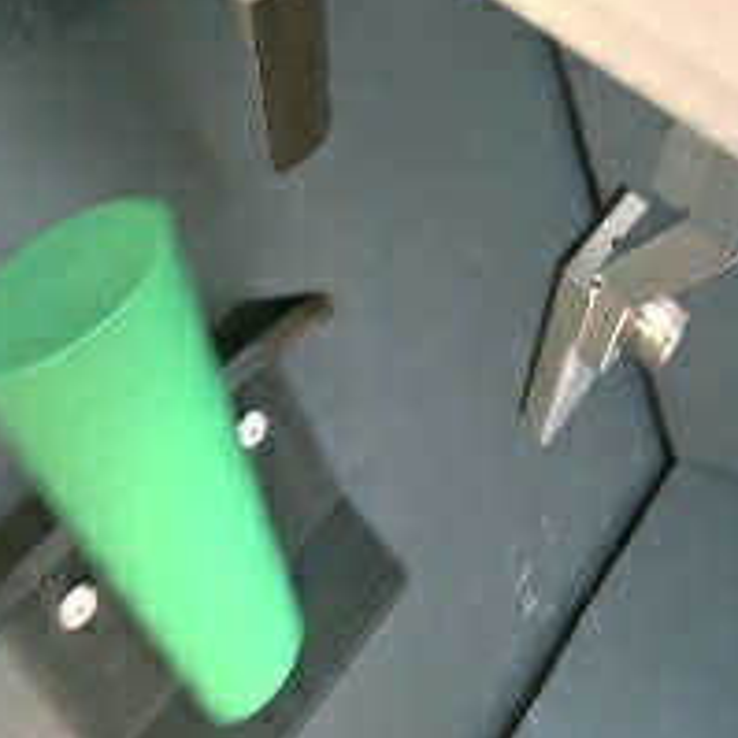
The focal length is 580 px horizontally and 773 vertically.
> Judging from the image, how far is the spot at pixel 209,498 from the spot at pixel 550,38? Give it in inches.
~11.1 in.
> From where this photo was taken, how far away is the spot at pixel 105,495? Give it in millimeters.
~124 mm.
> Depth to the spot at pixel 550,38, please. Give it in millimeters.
~323 mm.
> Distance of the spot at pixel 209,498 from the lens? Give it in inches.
~5.7 in.
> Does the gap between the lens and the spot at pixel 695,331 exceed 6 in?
Yes.
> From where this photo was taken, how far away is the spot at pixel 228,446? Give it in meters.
~0.149 m.
